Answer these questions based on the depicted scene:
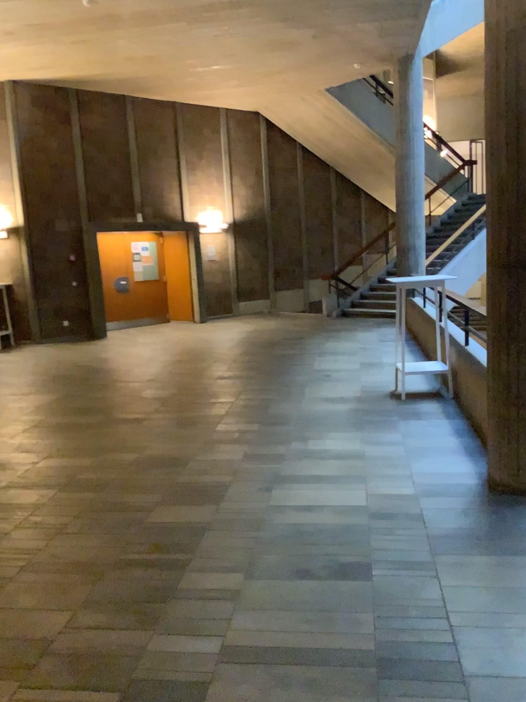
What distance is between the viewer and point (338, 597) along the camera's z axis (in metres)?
2.79

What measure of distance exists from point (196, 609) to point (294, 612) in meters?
0.42

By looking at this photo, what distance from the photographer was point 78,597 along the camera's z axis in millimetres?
2911

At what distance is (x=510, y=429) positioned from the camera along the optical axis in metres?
3.74

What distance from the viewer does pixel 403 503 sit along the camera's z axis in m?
3.75

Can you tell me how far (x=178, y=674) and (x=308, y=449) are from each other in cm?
259

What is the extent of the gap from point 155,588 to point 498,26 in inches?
136

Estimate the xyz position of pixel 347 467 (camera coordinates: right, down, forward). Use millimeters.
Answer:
(586, 807, 4406)

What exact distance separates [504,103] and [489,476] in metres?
2.20

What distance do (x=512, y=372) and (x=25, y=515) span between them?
9.93 ft

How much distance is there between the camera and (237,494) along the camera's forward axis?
13.3 feet

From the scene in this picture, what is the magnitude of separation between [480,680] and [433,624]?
0.34m

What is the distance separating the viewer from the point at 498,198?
143 inches

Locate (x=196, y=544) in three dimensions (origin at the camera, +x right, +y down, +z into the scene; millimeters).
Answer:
(-351, 1023, 3375)

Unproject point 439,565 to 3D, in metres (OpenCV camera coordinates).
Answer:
(0.83, 1.01, 3.02)

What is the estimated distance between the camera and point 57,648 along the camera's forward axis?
8.39 ft

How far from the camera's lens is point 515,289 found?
3660mm

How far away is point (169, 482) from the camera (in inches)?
169
